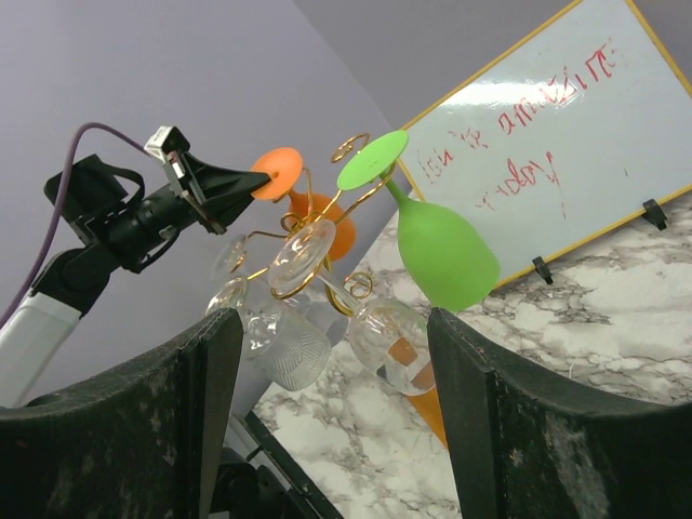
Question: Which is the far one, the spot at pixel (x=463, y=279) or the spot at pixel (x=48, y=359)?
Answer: spot at pixel (x=48, y=359)

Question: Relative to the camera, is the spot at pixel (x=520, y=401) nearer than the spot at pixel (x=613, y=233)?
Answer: Yep

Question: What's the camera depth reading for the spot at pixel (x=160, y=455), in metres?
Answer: 0.09

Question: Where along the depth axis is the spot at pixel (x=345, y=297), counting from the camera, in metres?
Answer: 0.35

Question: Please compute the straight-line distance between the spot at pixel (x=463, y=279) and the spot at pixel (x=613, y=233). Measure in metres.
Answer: 0.32

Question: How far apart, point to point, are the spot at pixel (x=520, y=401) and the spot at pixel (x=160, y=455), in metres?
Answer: 0.07

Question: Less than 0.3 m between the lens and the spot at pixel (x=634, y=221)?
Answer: Nope

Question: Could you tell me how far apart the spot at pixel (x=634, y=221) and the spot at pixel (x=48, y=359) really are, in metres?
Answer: 0.74

